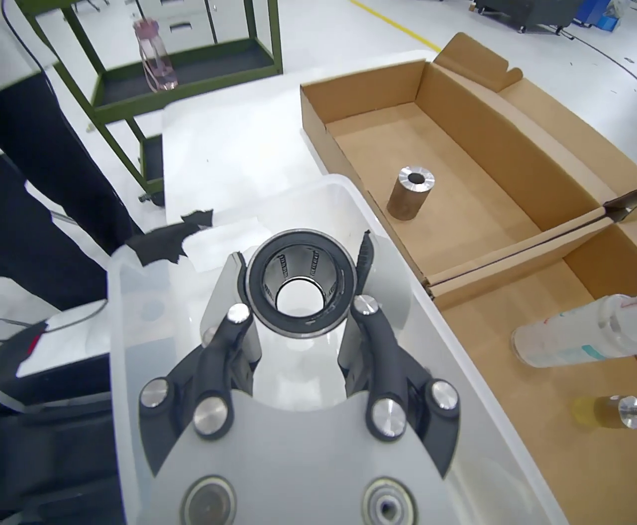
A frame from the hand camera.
What's the camera's distance to the metal cylinder at pixel column 414, row 183? No need to be exact. Reply in plain English. Looks like 10 inches.
Tell me if the metal cylinder at pixel column 414, row 183 is wider than 2.2 inches. no
